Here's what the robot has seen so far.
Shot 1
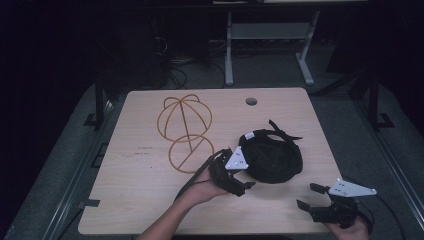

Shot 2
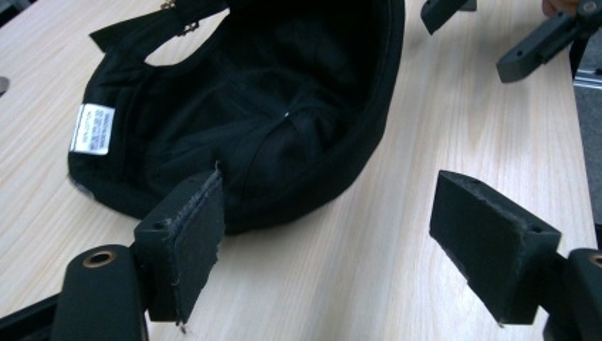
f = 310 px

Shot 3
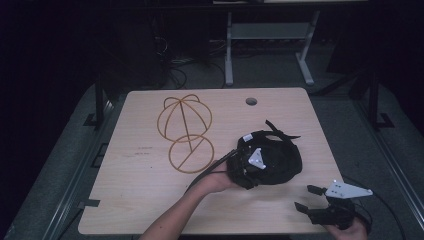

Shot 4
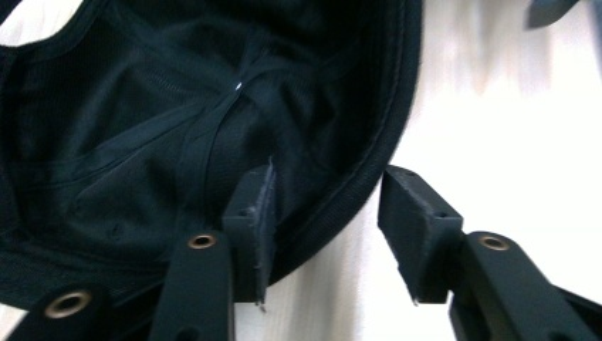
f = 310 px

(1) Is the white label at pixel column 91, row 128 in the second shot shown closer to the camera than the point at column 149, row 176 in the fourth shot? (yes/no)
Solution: no
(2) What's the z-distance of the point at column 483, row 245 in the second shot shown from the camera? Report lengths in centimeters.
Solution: 7.9
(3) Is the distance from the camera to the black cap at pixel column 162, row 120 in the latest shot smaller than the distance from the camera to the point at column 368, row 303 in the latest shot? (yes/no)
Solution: no
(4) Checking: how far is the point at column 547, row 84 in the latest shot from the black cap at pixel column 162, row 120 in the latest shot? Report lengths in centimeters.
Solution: 21.7
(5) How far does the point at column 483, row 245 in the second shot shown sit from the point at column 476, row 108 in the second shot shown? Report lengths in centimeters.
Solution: 18.9
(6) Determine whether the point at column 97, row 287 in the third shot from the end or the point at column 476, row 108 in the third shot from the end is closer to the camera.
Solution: point at column 97, row 287 in the third shot from the end
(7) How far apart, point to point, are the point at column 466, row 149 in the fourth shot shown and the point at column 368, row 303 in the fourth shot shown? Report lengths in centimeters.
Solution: 9.3
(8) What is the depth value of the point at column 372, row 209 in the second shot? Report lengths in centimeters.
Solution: 19.7
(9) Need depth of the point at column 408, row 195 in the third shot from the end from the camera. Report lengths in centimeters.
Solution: 20.0
